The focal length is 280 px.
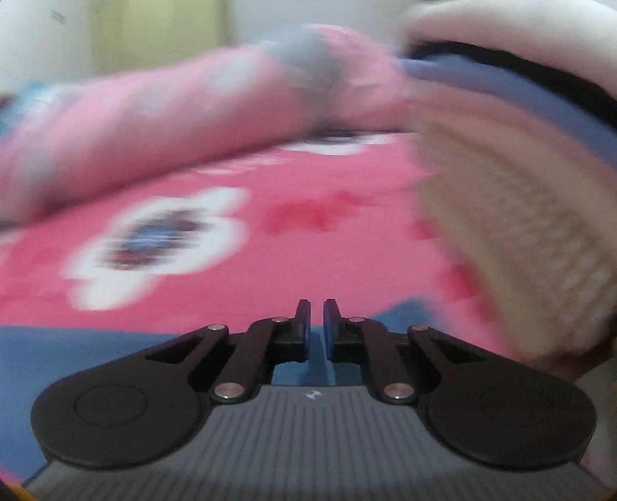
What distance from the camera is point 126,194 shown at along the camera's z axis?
1.443 feet

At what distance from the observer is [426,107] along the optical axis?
225 millimetres

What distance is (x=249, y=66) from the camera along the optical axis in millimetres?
473

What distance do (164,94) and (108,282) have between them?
0.38m

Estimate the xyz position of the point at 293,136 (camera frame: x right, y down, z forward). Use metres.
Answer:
(-0.043, -0.221, 0.590)

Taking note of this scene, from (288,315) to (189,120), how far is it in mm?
433

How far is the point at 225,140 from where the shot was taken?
517mm

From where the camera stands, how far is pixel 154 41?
1.46 meters

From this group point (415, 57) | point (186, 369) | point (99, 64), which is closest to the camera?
point (186, 369)

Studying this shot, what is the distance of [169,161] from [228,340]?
1.678ft

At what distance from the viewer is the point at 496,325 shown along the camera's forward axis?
168mm

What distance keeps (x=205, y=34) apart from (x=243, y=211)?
76.93 inches

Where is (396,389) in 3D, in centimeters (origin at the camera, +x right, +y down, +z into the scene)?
(1.8, 3.3, 5.5)

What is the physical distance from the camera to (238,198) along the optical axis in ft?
1.23

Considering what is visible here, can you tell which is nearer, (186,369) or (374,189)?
(186,369)

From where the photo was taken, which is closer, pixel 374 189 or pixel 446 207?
pixel 446 207

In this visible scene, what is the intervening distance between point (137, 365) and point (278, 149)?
0.54 m

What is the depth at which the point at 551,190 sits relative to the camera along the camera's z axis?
0.370 feet

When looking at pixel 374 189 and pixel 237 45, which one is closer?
pixel 374 189

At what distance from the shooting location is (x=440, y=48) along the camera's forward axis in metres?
0.15

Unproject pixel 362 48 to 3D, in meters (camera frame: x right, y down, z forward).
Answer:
(0.115, -0.447, 0.559)

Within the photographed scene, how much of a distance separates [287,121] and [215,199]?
26.7cm

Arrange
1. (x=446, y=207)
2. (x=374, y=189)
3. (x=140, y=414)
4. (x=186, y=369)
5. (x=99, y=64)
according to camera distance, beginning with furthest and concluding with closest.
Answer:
(x=99, y=64), (x=374, y=189), (x=446, y=207), (x=186, y=369), (x=140, y=414)
